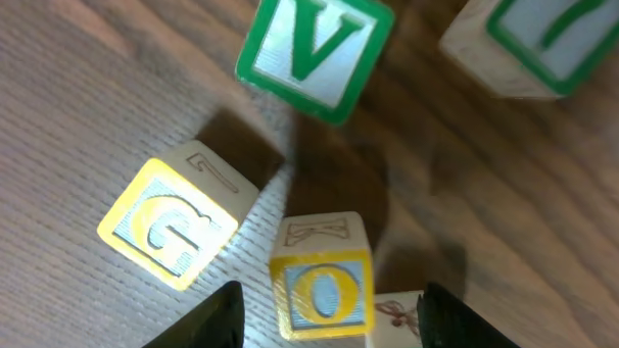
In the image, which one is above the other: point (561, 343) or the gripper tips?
the gripper tips

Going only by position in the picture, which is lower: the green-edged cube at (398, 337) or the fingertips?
the green-edged cube at (398, 337)

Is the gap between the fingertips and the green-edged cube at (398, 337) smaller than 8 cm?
yes

